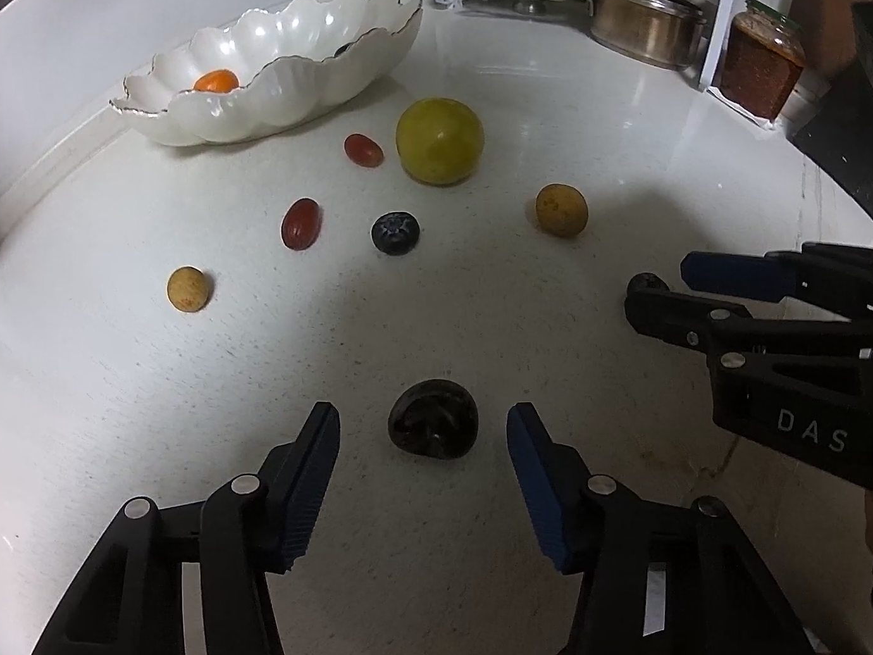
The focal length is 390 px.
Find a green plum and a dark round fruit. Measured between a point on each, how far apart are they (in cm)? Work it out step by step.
Green plum: pixel (440, 141), depth ≈ 18.1 cm
Dark round fruit: pixel (434, 427), depth ≈ 11.8 cm
Offset in the image plane ≈ 12.1 cm
Depth offset = 18.1 − 11.8 = 6.3 cm
Straight-line distance = √(offset in the image plane² + depth offset²) = √(12.1² + 6.3²) = 13.6 cm
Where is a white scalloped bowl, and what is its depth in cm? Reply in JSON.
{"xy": [314, 90], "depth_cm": 21.7}
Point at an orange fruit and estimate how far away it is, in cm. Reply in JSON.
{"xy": [217, 82], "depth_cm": 26.1}
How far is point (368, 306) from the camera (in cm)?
16.9
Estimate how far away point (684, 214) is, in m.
0.196
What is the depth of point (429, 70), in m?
0.312
